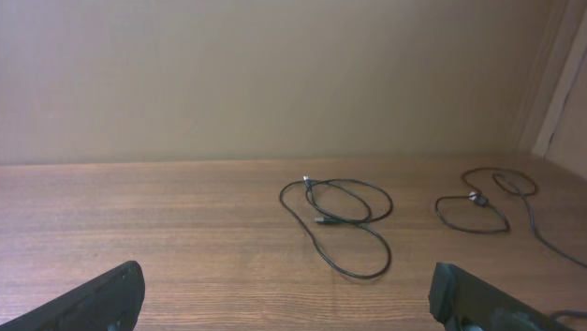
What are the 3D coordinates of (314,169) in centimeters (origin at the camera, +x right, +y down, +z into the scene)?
(4.0, 0.7, 58.9)

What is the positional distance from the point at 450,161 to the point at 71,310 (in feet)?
2.17

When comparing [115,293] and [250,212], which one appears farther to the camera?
[250,212]

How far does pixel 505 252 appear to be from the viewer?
373 millimetres

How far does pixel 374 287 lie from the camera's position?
1.071ft

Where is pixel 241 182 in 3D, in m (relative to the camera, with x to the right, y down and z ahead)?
(-0.094, 0.030, 0.545)

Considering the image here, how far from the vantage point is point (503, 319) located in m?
0.07

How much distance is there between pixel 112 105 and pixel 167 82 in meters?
0.12

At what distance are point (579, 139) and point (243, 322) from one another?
26.86 inches

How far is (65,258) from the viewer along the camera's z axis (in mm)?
373

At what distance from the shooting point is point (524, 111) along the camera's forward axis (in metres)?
0.62

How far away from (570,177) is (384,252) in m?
0.44

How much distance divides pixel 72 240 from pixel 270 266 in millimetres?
274

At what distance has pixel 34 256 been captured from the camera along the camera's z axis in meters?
0.38

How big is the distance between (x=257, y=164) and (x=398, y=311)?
389mm

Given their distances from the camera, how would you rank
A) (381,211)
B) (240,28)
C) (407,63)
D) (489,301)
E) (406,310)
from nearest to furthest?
(489,301), (406,310), (381,211), (240,28), (407,63)

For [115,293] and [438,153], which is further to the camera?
[438,153]

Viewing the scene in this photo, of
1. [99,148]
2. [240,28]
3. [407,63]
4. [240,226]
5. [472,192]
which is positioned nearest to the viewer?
[240,226]

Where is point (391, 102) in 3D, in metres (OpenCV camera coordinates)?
(0.197, -0.126, 0.609)

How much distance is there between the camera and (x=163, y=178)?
0.56 meters

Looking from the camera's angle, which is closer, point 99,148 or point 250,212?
point 250,212

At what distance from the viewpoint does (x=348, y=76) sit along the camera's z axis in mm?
584

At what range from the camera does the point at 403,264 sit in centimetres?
35.6
